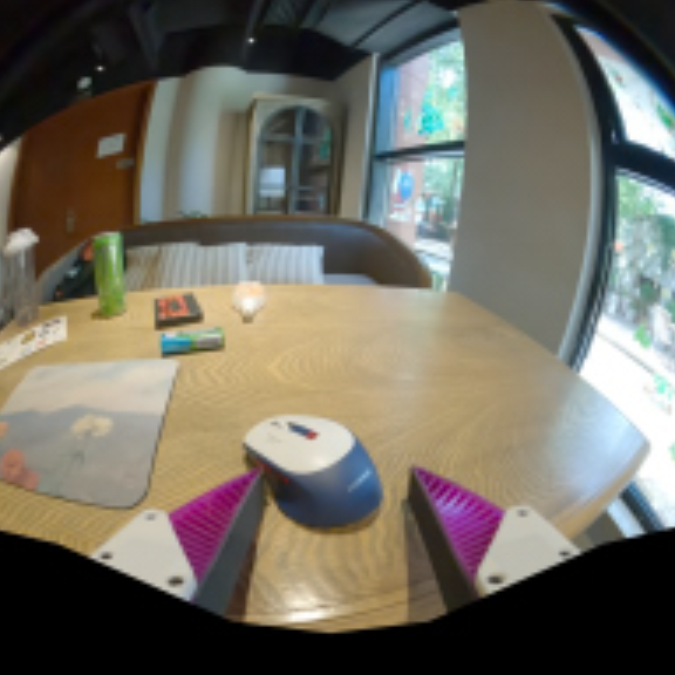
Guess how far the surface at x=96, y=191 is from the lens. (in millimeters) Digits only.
2058

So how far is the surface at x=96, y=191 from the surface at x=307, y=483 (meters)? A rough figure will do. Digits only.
3.44

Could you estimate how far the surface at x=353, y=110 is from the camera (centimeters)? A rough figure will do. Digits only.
220

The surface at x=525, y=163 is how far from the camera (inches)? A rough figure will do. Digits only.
34

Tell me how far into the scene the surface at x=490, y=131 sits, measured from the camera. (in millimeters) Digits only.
980

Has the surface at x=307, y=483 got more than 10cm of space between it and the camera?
Yes

